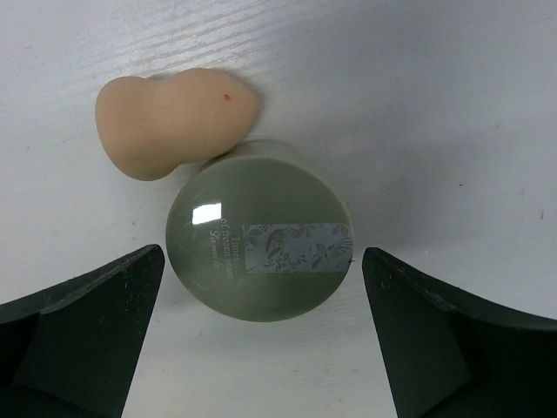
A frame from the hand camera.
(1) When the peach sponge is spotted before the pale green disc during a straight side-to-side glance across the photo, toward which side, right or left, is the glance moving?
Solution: Right.
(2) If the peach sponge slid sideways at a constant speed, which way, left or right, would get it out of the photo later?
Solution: Right.
